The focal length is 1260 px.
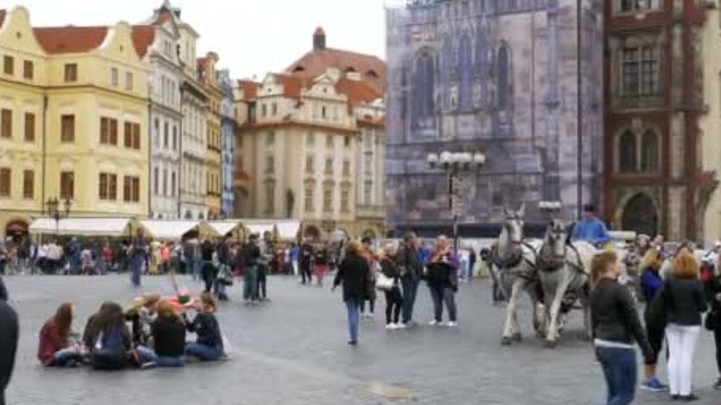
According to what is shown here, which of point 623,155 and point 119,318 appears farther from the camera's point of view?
point 623,155

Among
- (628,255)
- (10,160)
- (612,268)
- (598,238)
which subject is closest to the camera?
(612,268)

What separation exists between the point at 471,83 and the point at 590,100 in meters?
5.39

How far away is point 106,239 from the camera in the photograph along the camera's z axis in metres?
65.1

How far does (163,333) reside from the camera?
17.1 meters

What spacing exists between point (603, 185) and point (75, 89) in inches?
1256

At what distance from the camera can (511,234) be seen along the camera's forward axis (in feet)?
69.0

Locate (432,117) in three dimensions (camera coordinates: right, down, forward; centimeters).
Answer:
(334, -393, 5849)

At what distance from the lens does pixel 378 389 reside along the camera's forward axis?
14.6 m

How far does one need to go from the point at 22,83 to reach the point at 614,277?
63717 mm

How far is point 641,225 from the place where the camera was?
193ft

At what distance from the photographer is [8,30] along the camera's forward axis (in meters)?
70.4

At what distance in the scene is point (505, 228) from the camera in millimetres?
21146

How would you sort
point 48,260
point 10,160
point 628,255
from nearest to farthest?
point 628,255, point 48,260, point 10,160

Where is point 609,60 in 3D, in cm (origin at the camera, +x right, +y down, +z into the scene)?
(1154, -656, 5853)

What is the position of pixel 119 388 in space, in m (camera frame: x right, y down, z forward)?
(-2.85, 2.20, 14.83)

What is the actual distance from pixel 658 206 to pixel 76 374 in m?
44.8

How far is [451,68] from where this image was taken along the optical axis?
58010 mm

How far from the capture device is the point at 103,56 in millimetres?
73659

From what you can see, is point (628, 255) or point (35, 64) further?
point (35, 64)

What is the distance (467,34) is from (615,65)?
7.17m

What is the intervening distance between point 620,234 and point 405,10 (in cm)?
2142
